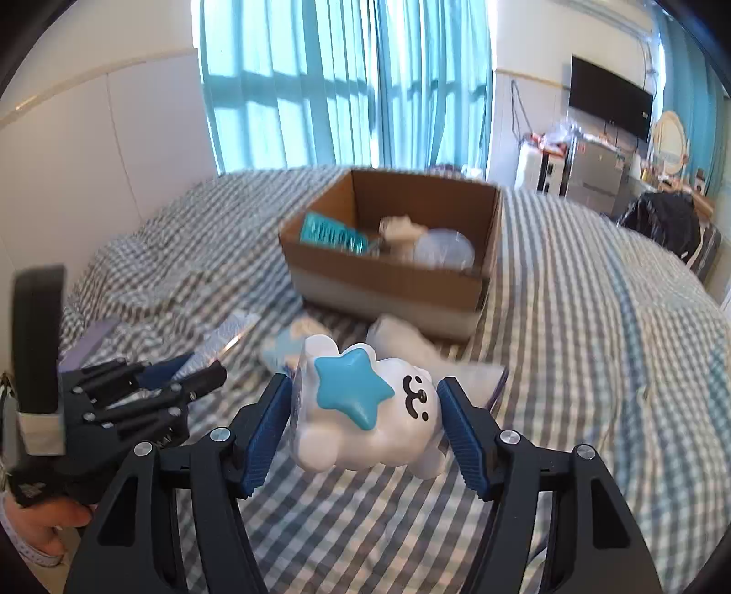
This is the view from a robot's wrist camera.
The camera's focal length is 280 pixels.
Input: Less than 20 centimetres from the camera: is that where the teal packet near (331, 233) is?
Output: no
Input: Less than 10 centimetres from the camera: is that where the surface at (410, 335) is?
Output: no
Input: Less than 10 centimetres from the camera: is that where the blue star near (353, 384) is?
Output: yes
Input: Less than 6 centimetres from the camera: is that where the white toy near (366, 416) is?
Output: no
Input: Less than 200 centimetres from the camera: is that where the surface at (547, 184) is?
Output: yes
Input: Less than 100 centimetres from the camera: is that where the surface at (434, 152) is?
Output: no
